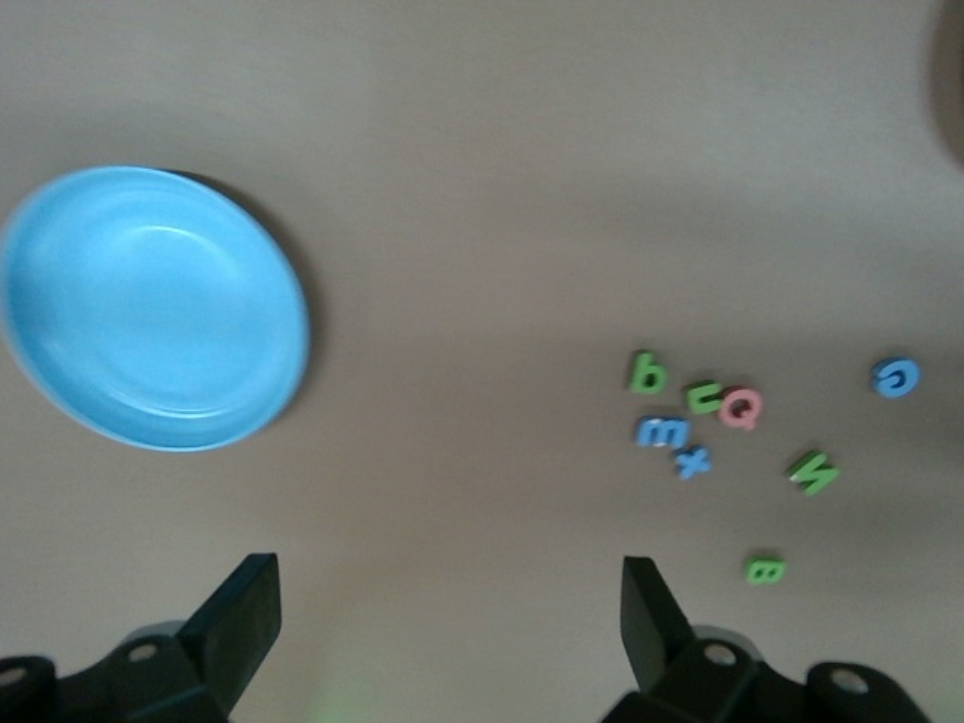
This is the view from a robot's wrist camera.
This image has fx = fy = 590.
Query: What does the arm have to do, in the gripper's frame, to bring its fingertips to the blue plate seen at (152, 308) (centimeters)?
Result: The fingertips need to go 22.5 cm to the left, 8.3 cm up and 25.1 cm forward.
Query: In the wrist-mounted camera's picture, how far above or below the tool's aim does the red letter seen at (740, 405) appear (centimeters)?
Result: 0.6 cm up in the wrist view.
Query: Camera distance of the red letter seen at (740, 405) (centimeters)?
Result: Approximately 46.1 cm.
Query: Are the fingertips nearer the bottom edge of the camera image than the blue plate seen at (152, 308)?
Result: Yes.
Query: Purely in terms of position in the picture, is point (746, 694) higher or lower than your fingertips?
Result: Point (746, 694) is lower in the picture.
